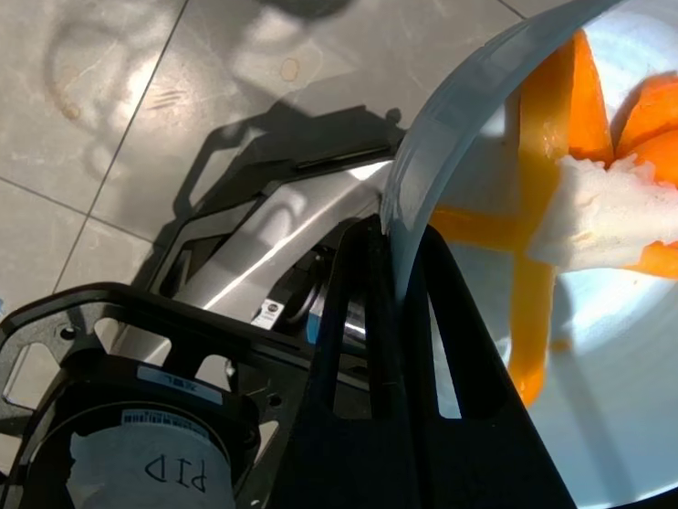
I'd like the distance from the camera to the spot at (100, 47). Maybe 0.829 m.
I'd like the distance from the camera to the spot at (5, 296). Maybe 0.989 m.
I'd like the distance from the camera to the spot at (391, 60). Maybe 0.908 m.
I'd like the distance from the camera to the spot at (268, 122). Maybe 0.921 m.
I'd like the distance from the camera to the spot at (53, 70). Maybe 0.833 m.
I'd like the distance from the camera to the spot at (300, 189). Maybe 0.728 m.
